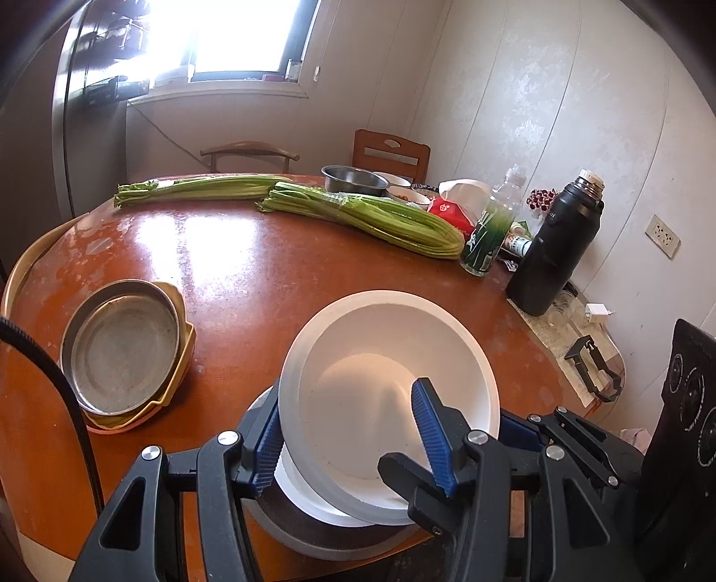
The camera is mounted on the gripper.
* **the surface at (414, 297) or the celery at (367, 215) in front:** the surface at (414, 297)
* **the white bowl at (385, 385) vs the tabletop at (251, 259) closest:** the white bowl
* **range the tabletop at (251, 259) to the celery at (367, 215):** 22.0 cm
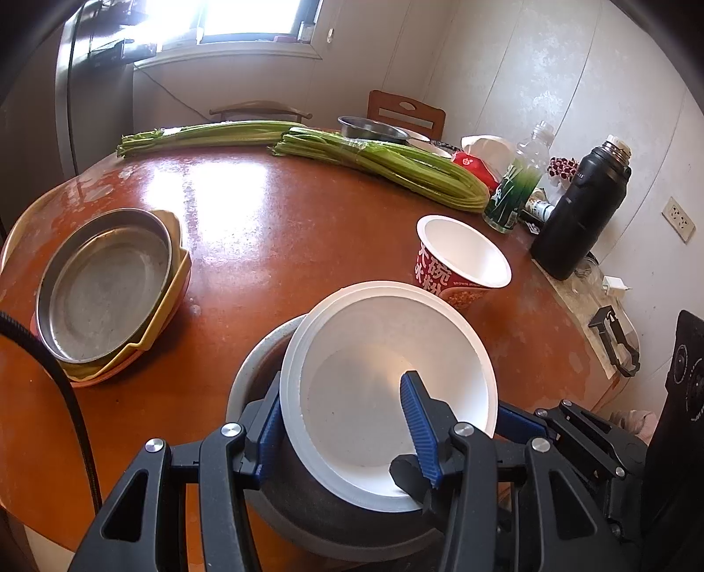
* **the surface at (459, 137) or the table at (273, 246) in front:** the table at (273, 246)
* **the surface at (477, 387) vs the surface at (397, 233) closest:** the surface at (477, 387)
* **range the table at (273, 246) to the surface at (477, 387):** 22.0 cm
